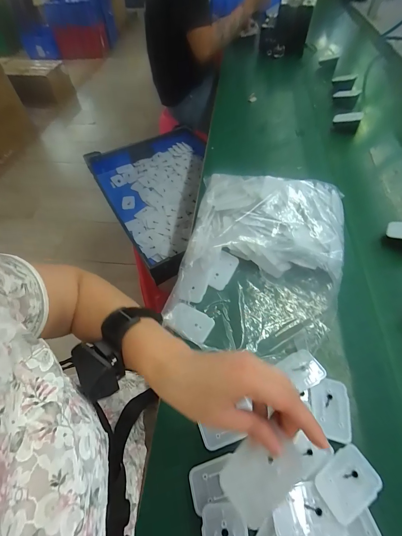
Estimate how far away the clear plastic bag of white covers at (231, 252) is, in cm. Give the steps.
Edge pixels: (269, 176), (269, 361)
Real size ≈ 30.9 cm
Size in pixels = 361 - 176 = 185 px
Focal length ≈ 250 px
Distance from the camera = focal length * real size / size in pixels = 250 * 30.9 / 185 = 41.8 cm
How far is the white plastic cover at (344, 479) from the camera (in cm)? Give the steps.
Edge pixels: (327, 462), (367, 507)
Real size ≈ 6.4 cm
Size in pixels = sqrt((367 - 327)^2 + (507 - 462)^2) = 60 px
Distance from the camera = focal length * real size / size in pixels = 250 * 6.4 / 60 = 26.7 cm
